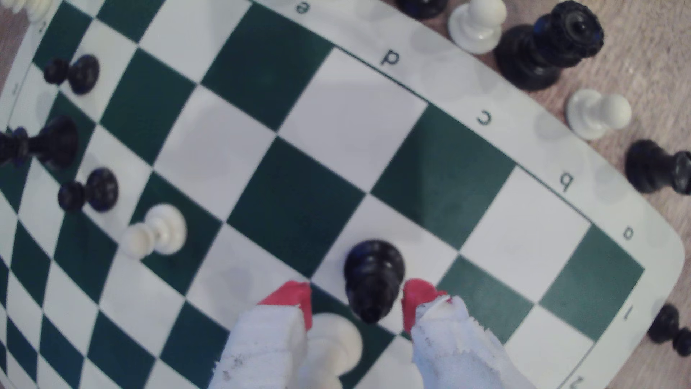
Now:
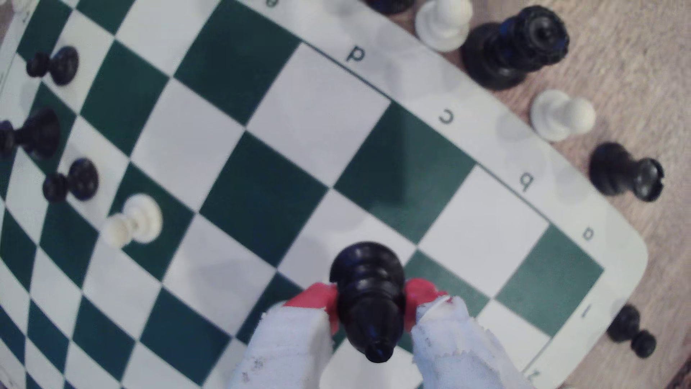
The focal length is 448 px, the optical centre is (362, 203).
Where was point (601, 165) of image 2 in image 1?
[637, 162]
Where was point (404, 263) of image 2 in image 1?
[445, 271]
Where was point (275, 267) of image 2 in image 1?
[309, 278]
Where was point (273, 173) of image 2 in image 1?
[307, 179]
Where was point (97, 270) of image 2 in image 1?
[117, 285]
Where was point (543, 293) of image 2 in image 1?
[585, 298]
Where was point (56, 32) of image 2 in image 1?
[75, 41]
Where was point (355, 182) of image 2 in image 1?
[392, 187]
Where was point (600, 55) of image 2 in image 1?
[627, 53]
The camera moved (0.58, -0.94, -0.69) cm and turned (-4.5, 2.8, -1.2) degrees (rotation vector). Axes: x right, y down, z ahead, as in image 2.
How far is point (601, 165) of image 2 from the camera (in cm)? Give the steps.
Match in image 1: (637, 162)
Lens distortion: too large to triangulate
Depth by eye ~ 14.3 cm
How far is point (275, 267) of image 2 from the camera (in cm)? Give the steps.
Match in image 1: (309, 278)
Lens distortion: small
Without the rotation = (309, 278) rotated by (4.5, -2.8, 1.2) degrees = (286, 241)
Disparity in y = 241 - 267 = -26 px
Pixels from centre = 241 - 203 = 38 px
Depth = (focal length * move down - pixels from centre * move ahead) / disparity = (448 * (-0.94) - 38 * (-0.69)) / (-26) = (-421.12 - (-26.22)) / (-26) = -394.9 / (-26) = 15.2 cm
